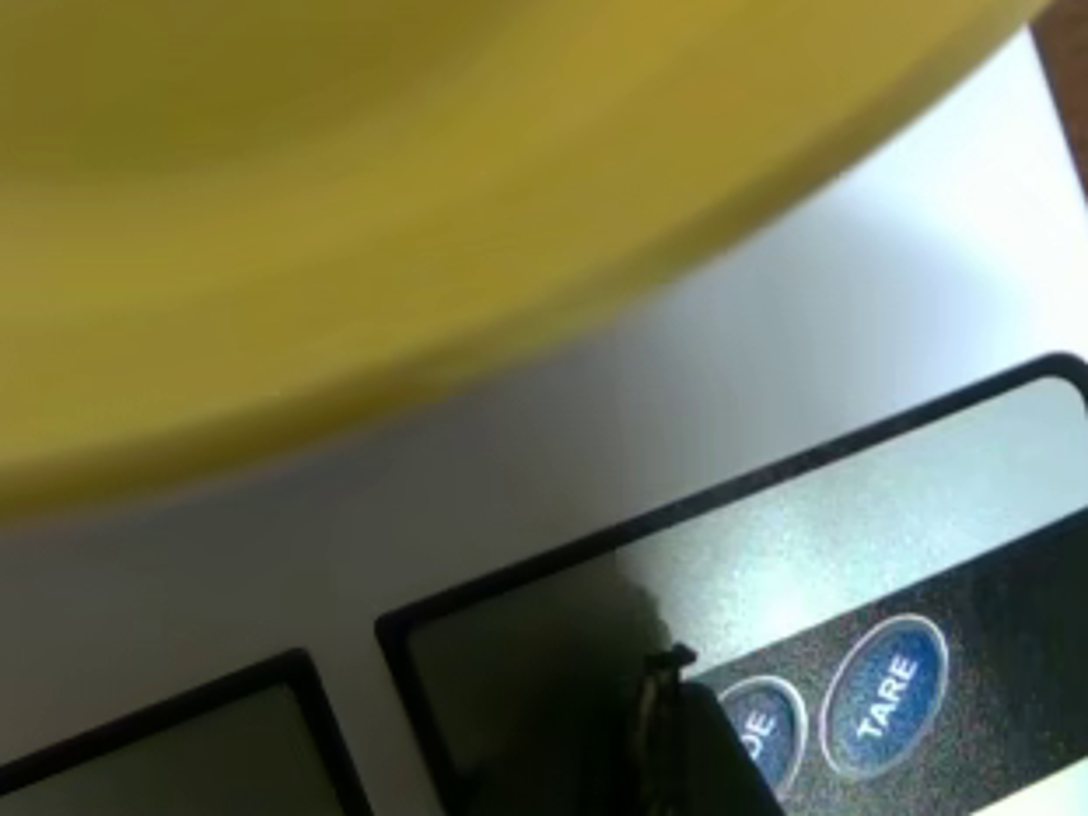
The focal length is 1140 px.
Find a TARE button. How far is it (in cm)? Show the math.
Location: (883, 702)
Edge pixels: (851, 774), (919, 617)
Size in the image = sqrt((919 - 851)**2 + (774 - 617)**2) = 171 px
Actual size ~ 1.5 cm
Distance = focal length * actual size / size in the image = 1140 * 1.5 / 171 = 10.0 cm
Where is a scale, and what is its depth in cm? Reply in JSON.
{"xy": [75, 751], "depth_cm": 8.5}
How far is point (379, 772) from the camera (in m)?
0.091
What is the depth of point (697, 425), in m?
0.096
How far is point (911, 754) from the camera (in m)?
0.103
